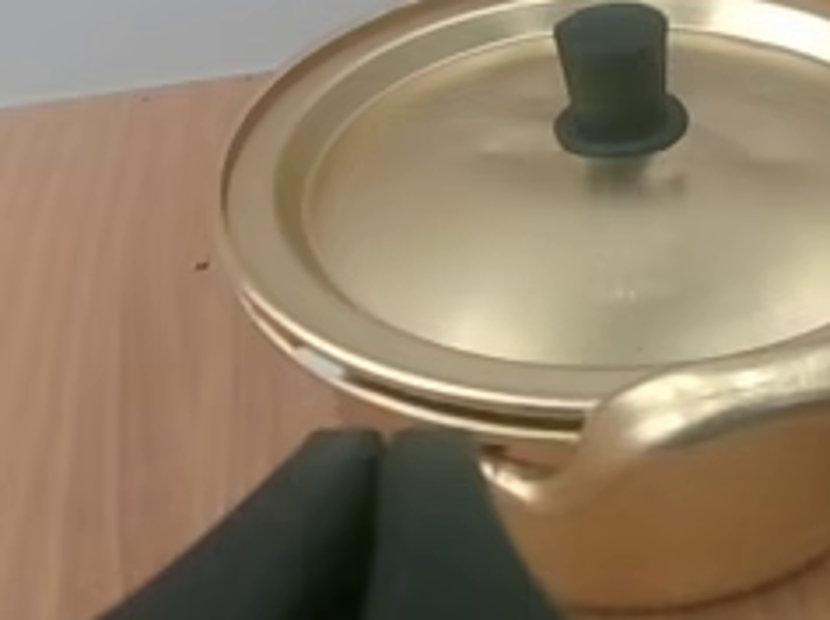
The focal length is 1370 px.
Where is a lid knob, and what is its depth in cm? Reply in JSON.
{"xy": [621, 82], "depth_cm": 27.2}
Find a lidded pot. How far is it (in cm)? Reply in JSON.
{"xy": [597, 232], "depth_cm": 26.0}
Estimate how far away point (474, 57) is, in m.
0.341
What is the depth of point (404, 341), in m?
0.240
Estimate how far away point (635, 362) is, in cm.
23.6
